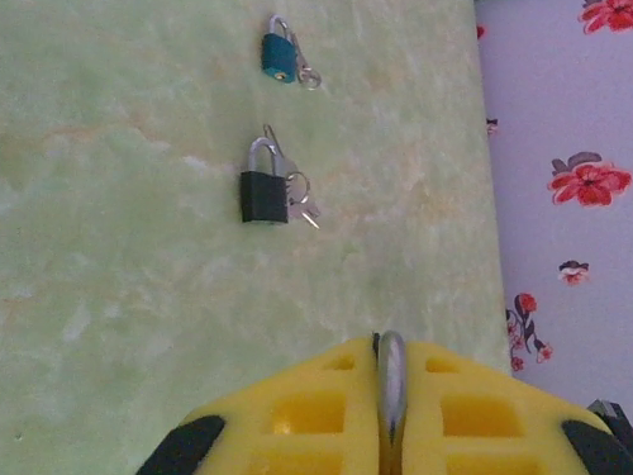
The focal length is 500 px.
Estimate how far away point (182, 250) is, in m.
0.24
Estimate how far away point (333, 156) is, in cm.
37.2
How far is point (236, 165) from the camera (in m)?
0.28
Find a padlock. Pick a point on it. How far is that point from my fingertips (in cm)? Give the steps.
Where the fingertips would meet: at (391, 336), depth ~ 9.5 cm
Padlock: at (263, 193), depth ~ 27.9 cm
Ahead = object depth - fingertip depth = 27.9 - 9.5 = 18.4 cm
Right of the fingertips ~ -7.0 cm
Down from the fingertips ~ -2.3 cm
Total distance = sqrt(ahead**2 + right**2 + down**2) = sqrt(18.4**2 + (-7.0)**2 + (-2.3)**2) = 19.8 cm
